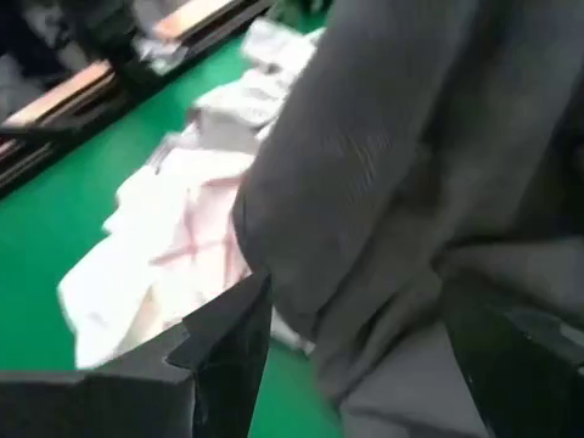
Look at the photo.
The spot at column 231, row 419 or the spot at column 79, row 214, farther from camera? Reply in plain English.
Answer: The spot at column 79, row 214, it's more distant.
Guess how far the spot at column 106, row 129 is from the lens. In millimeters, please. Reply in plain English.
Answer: The spot at column 106, row 129 sits about 642 mm away.
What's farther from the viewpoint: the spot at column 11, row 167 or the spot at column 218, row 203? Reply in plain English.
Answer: The spot at column 11, row 167, by depth.
